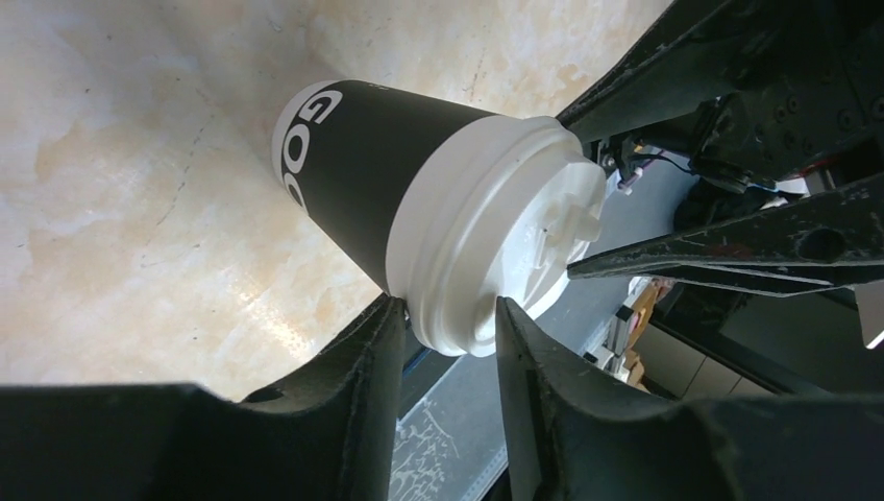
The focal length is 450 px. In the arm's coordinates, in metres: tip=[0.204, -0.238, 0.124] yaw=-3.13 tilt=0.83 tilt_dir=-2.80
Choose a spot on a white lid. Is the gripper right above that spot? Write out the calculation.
White lid: pixel (501, 224)
Going straight down, the gripper lands at: (449, 309)
Gap right in the picture ≈ 0.009 m
Gap up in the picture ≈ 0.035 m
Picture right, in the arm's axes = (cos(yaw), sin(yaw)) = (cos(-3.13), sin(-3.13)) = (-1.000, -0.012)
Picture up, in the arm's axes = (-sin(yaw), cos(yaw)) = (0.012, -1.000)
Move = gap right · picture right + gap up · picture up = 0.009 · (-1.000, -0.012) + 0.035 · (0.012, -1.000) = (-0.009, -0.035) m
New position = tip + move = (0.204, -0.238) + (-0.009, -0.035) = (0.195, -0.273) m
Distance to move = √((-0.009)² + (-0.035)²) = 0.036 m
Lined up (within 0.02 m)? 0.036 ≥ 0.02, so no
